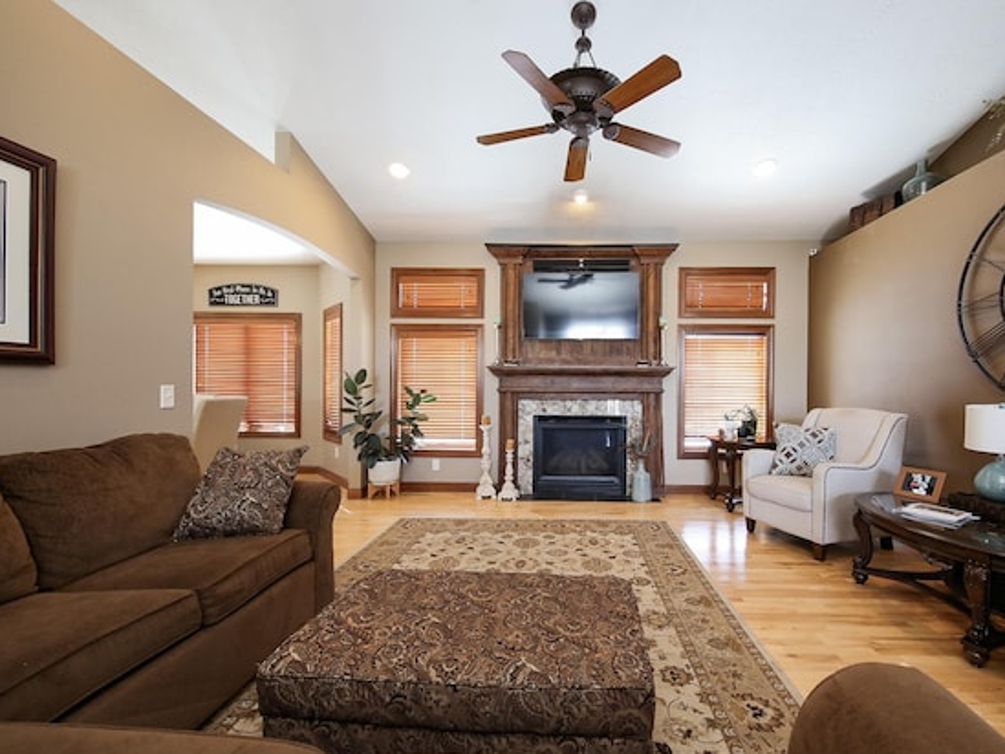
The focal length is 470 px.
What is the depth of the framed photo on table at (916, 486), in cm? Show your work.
Opposite edges: (896, 480), (943, 489)
Physical size ~ 28.9 cm
Size in the image = sqrt((943 - 896)**2 + (489 - 480)**2) = 48 px
Distance = focal length * physical size / size in the image = 470 * 28.9 / 48 = 283.0 cm
